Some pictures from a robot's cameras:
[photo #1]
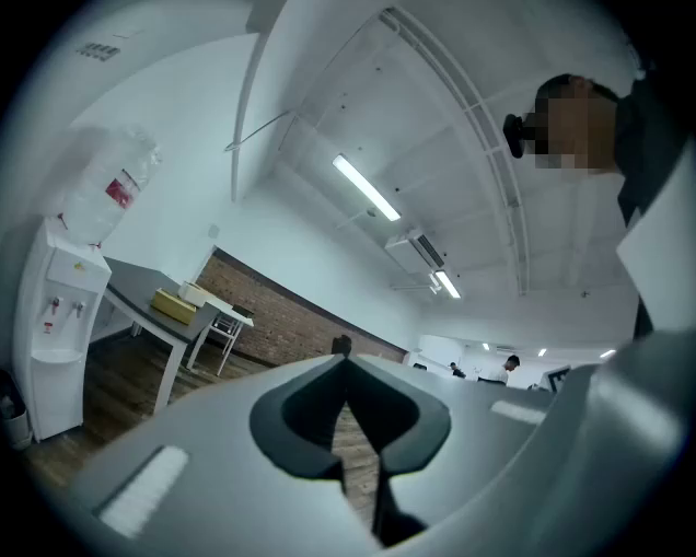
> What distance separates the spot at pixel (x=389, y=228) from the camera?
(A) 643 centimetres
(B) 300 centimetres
(B)
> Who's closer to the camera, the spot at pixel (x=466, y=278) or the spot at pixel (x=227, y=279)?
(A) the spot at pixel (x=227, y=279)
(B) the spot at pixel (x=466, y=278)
(A)
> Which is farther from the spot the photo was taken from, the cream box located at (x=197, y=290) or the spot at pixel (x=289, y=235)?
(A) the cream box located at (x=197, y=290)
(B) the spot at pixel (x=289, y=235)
(B)
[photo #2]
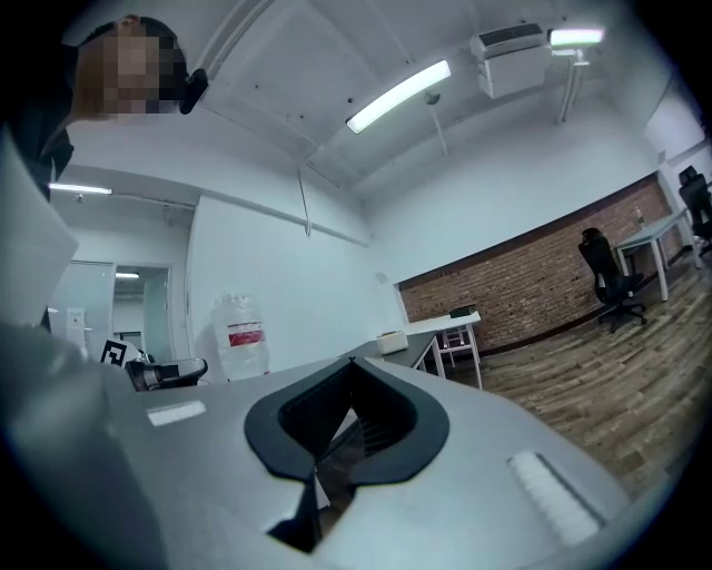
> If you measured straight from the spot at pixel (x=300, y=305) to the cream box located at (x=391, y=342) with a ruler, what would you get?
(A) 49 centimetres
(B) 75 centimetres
(B)
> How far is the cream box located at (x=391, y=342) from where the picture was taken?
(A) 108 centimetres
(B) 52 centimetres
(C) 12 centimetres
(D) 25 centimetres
(A)
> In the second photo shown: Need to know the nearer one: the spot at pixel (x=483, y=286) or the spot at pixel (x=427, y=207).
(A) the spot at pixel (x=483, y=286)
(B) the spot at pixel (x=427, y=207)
(A)
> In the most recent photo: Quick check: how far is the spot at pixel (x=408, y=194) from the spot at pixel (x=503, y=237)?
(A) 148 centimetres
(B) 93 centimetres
(A)
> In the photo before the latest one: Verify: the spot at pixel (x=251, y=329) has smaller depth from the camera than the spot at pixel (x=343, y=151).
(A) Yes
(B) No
(B)
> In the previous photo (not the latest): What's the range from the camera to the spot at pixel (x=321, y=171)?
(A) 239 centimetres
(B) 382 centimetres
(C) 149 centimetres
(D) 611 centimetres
(A)
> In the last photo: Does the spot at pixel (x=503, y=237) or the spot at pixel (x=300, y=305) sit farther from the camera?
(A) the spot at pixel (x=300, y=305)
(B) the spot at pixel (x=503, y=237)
(B)
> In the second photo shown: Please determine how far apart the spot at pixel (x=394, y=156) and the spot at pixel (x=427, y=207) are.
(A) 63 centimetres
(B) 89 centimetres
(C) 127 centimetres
(B)
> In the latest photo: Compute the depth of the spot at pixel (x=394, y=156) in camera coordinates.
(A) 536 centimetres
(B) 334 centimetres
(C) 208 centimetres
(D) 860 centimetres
(C)
